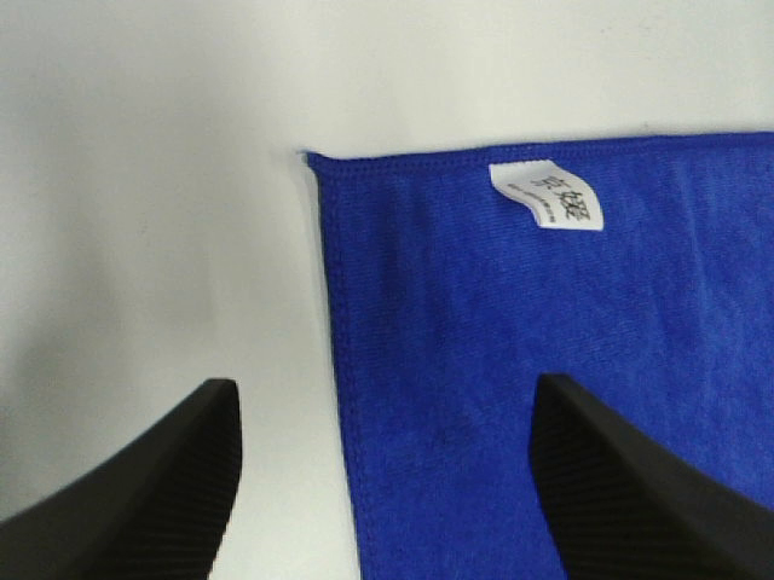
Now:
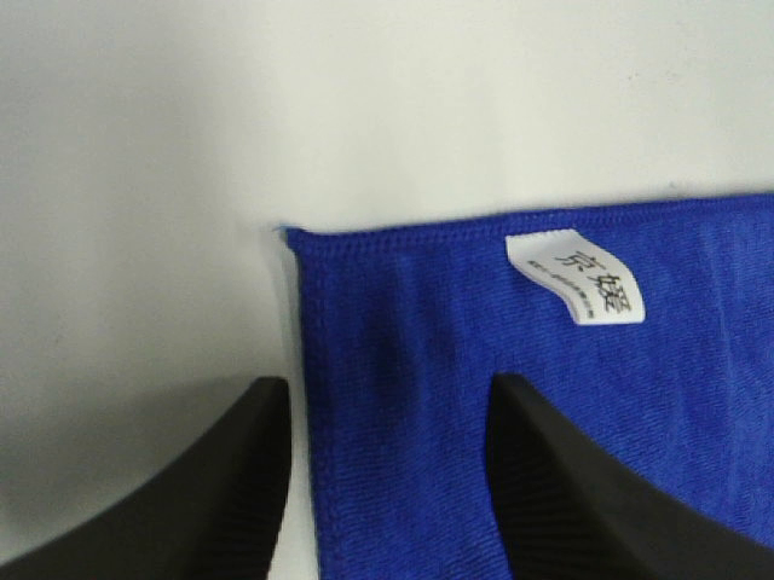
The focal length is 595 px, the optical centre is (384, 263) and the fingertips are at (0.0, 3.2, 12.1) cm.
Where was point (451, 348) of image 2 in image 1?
[444, 255]
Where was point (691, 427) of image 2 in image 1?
[665, 337]
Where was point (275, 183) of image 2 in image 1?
[296, 117]
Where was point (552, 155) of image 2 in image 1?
[530, 98]
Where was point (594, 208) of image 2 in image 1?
[568, 142]
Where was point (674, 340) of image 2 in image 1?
[648, 260]
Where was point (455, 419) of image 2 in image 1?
[448, 312]
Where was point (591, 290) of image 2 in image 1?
[555, 202]
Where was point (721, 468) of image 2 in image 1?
[695, 375]
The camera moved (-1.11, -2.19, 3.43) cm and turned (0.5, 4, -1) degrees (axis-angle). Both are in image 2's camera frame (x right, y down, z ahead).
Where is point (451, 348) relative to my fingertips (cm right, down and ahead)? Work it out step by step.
In image 1: (444, 255)
Lens distortion: small
With the camera's turn undone = (444, 255) rotated by (-0.5, -4, 1) degrees = (402, 261)
Shift in y = 261 - 348 = -87 px
Pixels from centre = 261 - 263 = -2 px
Depth = (focal length * move down - pixels from centre * move ahead) / shift = (595 * (-2.19) - (-2) * 3.43) / (-87) = (-1303.05 - (-6.86)) / (-87) = -1296.19 / (-87) = 14.9 cm
Right of the camera = (x - centre x) * depth / focal length = (451 - 384) * 14.9 / 595 = 1.7 cm
Down from the camera = (y - centre y) * depth / focal length = (348 - 263) * 14.9 / 595 = 2.1 cm
Offset = (right, down, depth) - fingertips = (1.7, 2.1, 14.9) - (0.0, 3.2, 12.1) = (1.7, -1.1, 2.8) cm
Would closing now pinch that exact spot? no
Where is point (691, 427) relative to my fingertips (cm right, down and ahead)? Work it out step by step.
In image 1: (665, 337)
Lens distortion: small
With the camera's turn undone = (665, 337) rotated by (-0.5, -4, 1) degrees = (615, 344)
Shift in y = 344 - 427 = -83 px
Pixels from centre = 344 - 263 = 81 px
Depth = (focal length * move down - pixels from centre * move ahead) / shift = (595 * (-2.19) - 81 * 3.43) / (-83) = (-1303.05 - 277.83) / (-83) = -1580.88 / (-83) = 19.0 cm
Right of the camera = (x - centre x) * depth / focal length = (691 - 384) * 19.0 / 595 = 9.8 cm
Down from the camera = (y - centre y) * depth / focal length = (427 - 263) * 19.0 / 595 = 5.2 cm
Offset = (right, down, depth) - fingertips = (9.8, 5.2, 19.0) - (0.0, 3.2, 12.1) = (9.8, 2.0, 6.9) cm
Would closing now pinch that exact spot? no
